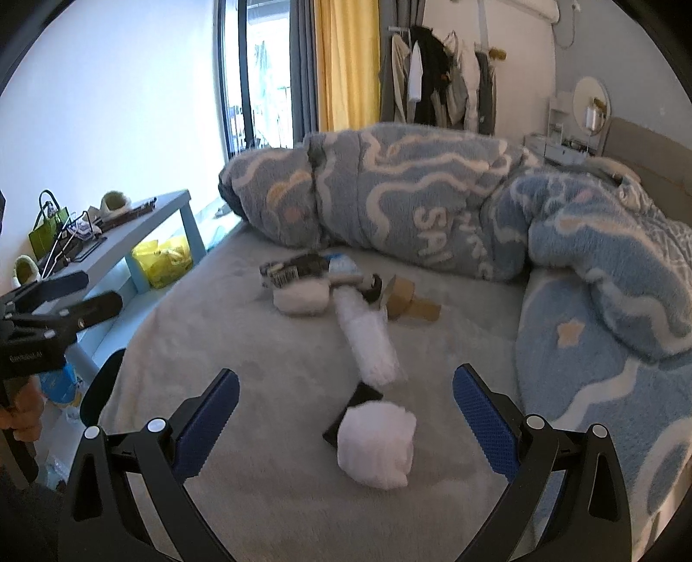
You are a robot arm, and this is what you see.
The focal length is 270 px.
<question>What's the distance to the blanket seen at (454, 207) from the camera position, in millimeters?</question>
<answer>348</answer>
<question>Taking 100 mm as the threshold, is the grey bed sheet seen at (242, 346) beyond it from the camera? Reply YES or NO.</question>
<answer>YES.</answer>
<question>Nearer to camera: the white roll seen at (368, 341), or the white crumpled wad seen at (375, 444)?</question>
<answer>white crumpled wad</answer>
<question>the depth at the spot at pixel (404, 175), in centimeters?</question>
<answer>36.0</answer>
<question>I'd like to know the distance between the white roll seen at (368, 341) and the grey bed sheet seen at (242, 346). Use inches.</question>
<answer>4.8</answer>
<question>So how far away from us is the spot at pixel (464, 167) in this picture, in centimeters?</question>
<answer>35.0</answer>
